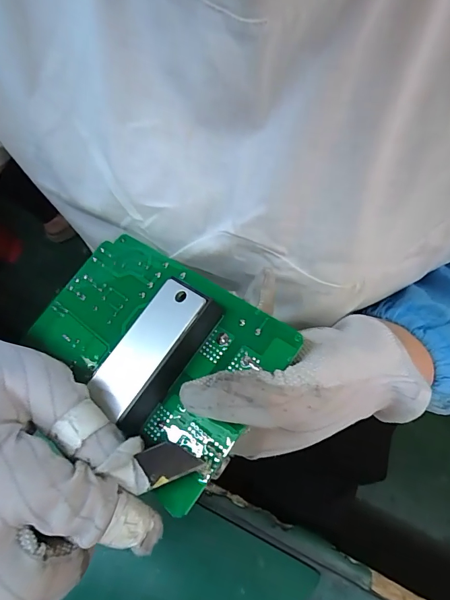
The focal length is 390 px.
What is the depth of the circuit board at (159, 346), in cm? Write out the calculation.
Opposite edges: (56, 294), (242, 432)
True size: about 12.3 cm
Size in the image = sqrt((242 - 56)^2 + (432 - 294)^2) = 232 px
Distance from the camera = focal length * true size / size in the image = 390 * 12.3 / 232 = 20.7 cm
